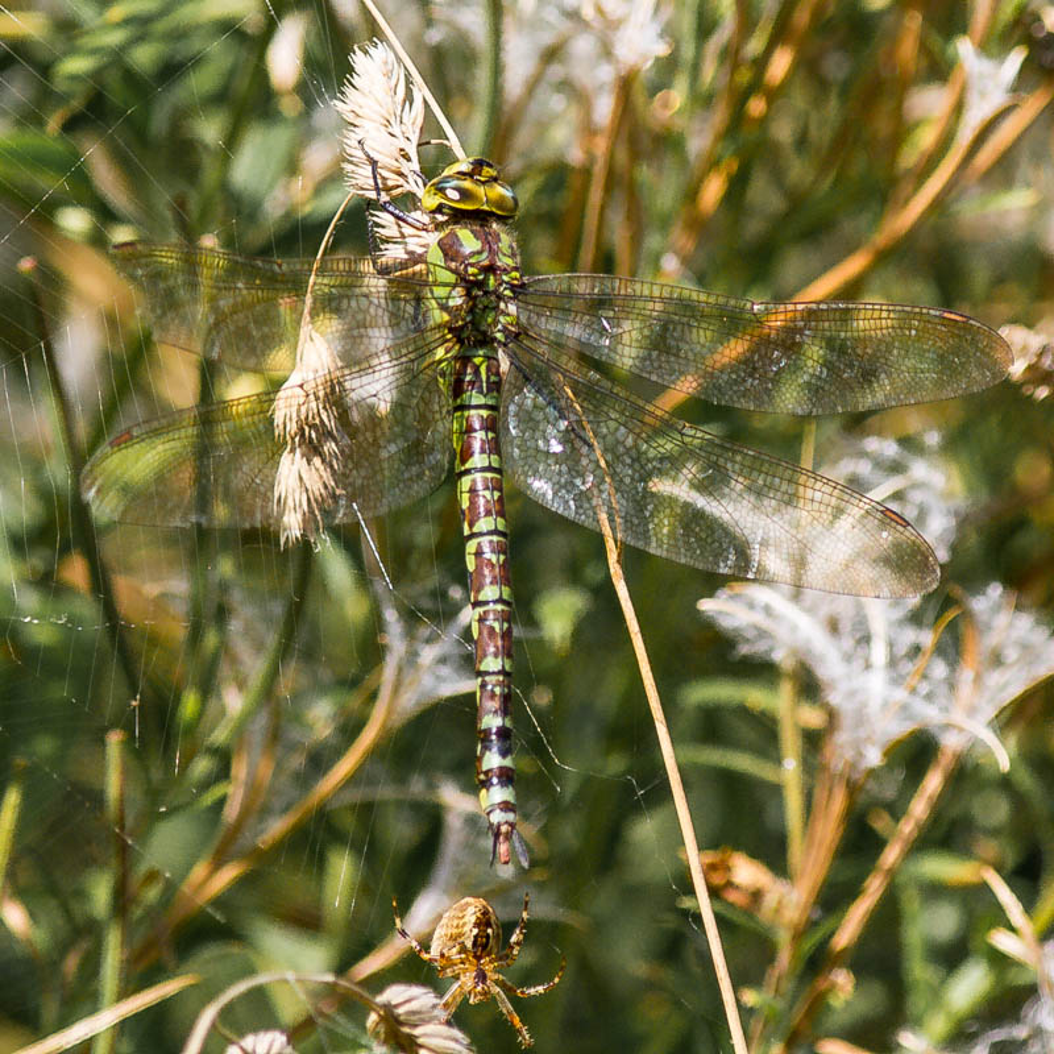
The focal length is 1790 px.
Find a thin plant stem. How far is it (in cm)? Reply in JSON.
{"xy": [74, 490], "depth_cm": 20.2}
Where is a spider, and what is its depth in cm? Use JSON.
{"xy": [477, 957], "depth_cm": 17.8}
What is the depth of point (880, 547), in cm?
21.8
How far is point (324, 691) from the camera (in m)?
0.224
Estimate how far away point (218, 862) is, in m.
0.211
